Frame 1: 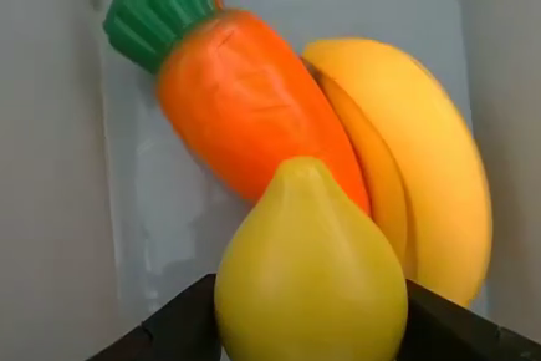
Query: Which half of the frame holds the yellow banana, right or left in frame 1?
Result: Right
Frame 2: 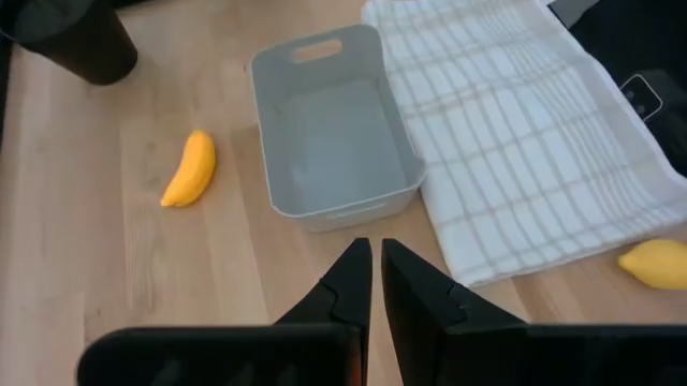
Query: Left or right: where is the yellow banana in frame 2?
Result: Left
